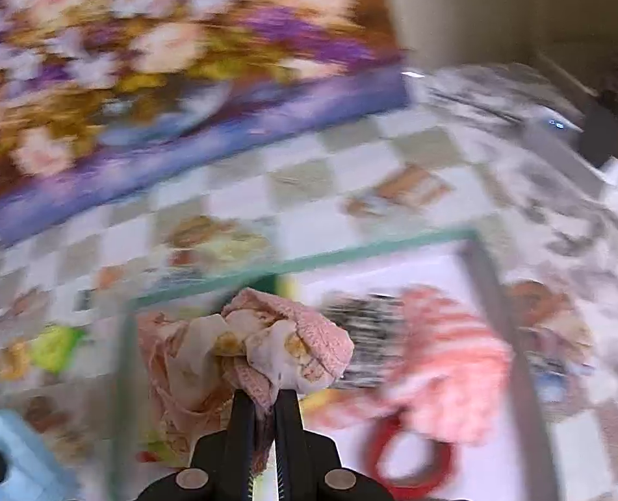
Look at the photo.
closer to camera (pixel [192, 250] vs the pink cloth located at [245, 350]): The pink cloth located at [245, 350].
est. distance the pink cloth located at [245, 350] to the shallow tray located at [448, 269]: 238 mm.
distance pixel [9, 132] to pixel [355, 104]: 424 mm.
